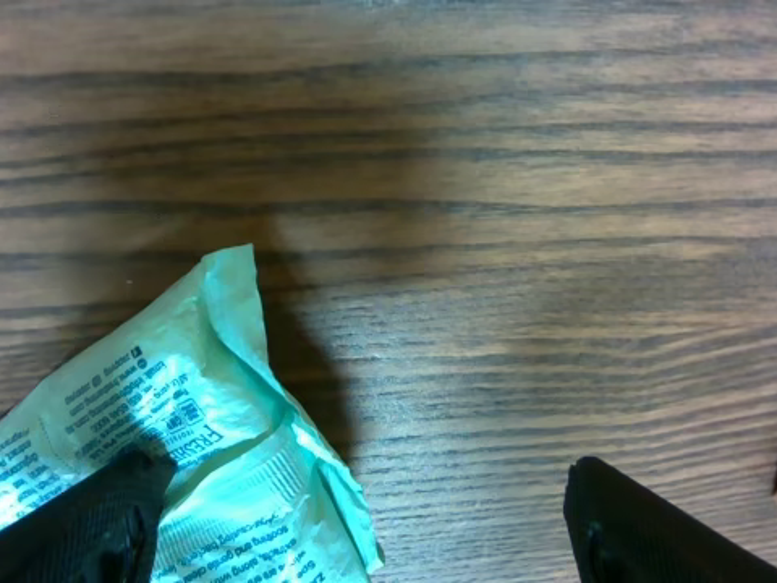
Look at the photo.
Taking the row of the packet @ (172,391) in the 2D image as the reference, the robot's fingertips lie below it.
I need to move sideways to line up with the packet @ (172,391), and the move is 1.3in to the left.
